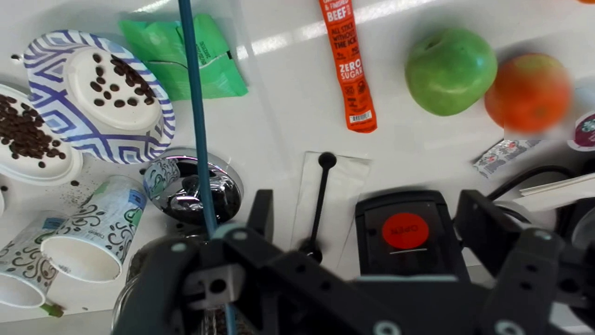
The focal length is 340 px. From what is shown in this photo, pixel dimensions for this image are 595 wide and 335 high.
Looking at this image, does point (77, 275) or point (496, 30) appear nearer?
point (496, 30)

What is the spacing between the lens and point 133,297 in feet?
0.286

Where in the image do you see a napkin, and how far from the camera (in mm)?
(346, 195), 451 mm

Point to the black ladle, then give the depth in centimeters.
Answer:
(320, 199), 44.9 centimeters

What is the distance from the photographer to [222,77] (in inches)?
13.14

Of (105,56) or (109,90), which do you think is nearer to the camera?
(105,56)

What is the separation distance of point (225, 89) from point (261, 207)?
0.762 feet

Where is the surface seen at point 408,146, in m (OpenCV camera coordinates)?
(0.125, -0.025, 0.394)

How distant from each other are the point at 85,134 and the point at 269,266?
14.98 inches

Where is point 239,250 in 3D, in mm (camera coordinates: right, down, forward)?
(-19, 26, 107)

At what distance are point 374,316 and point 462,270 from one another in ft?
1.074

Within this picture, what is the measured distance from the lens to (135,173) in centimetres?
45.0

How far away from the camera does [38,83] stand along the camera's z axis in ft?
1.108

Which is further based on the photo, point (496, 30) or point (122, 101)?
point (122, 101)

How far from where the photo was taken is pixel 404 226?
1.261 feet

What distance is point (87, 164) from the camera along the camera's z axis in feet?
1.462

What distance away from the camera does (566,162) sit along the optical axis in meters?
0.390

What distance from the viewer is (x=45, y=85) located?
0.345 meters
